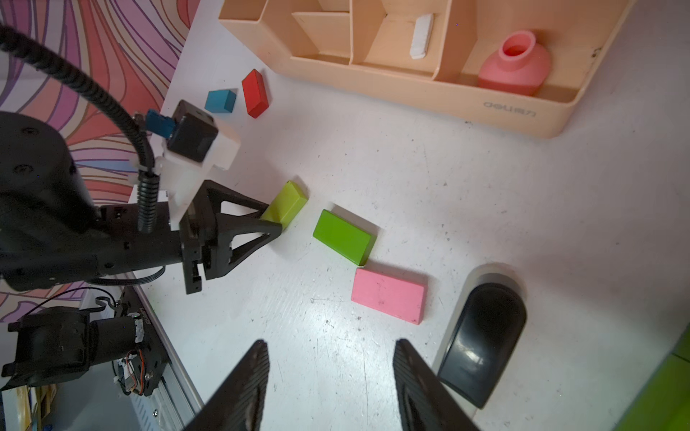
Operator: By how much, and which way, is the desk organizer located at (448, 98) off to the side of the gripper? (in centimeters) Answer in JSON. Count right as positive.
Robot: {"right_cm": 8.5}
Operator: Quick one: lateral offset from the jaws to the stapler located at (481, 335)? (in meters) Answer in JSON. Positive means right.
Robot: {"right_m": 0.079}
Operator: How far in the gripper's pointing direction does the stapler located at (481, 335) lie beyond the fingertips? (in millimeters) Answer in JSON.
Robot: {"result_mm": 29}
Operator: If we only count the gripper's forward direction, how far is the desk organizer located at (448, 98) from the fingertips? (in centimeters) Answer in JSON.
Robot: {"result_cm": 14.0}
